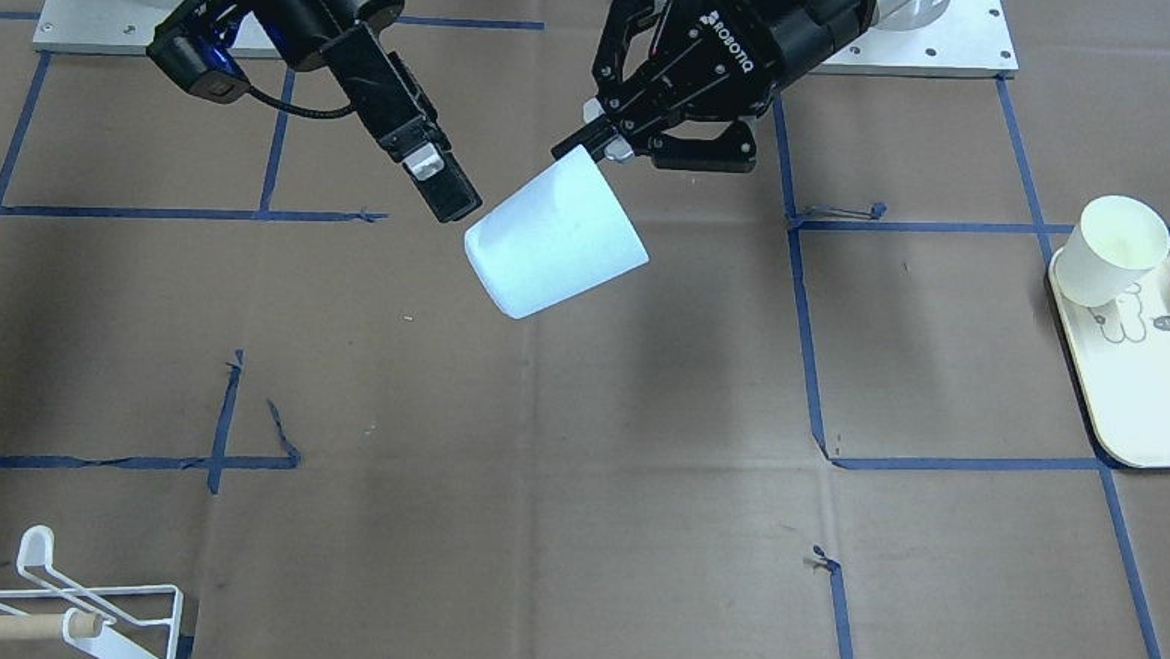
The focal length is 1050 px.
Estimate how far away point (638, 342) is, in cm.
91.1
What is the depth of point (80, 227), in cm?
94.3
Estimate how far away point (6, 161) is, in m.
0.980
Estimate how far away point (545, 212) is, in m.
0.562
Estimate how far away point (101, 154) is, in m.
0.987
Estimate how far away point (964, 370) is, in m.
0.913
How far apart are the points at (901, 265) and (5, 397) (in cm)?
78.1
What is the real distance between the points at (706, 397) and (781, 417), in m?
0.065
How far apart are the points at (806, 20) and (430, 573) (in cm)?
49.7
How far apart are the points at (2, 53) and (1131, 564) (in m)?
1.136
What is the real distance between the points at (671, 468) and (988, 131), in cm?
48.8
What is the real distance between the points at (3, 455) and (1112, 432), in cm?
91.0
